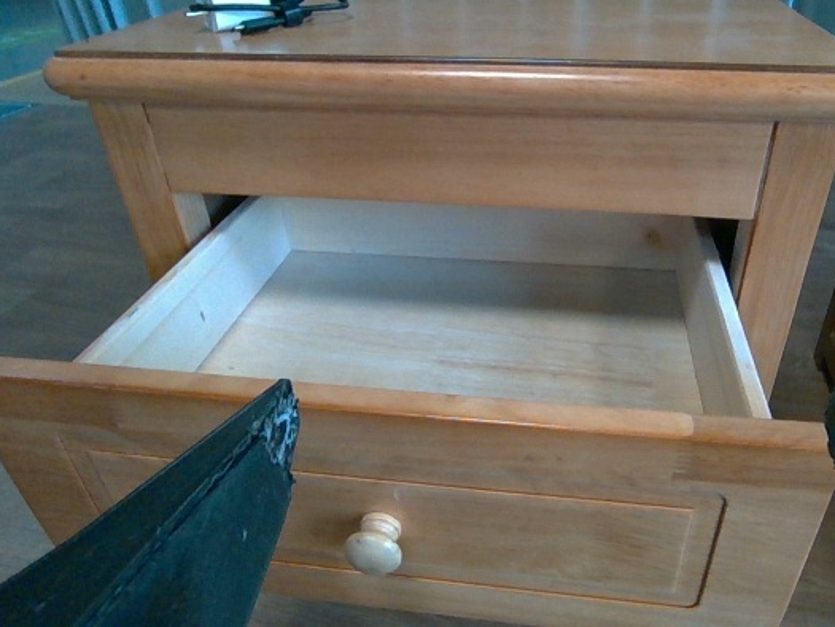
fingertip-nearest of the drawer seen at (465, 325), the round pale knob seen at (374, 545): round pale knob
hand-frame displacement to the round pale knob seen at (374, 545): left: 6.0 cm; down: 16.9 cm; forward: 9.2 cm
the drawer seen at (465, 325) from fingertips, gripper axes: left: 3.3 cm; down: 21.0 cm; forward: 30.1 cm
